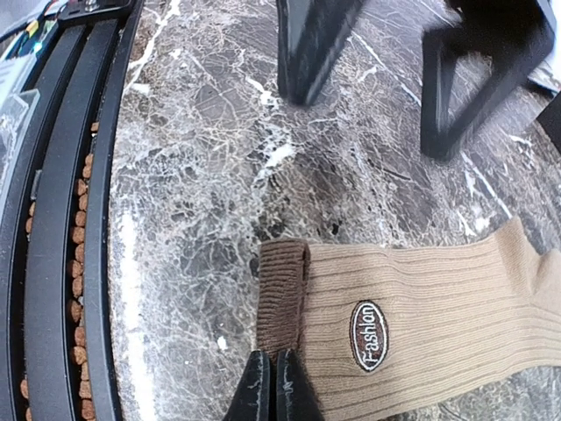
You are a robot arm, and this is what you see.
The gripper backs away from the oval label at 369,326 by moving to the left.
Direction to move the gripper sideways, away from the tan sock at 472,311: left.
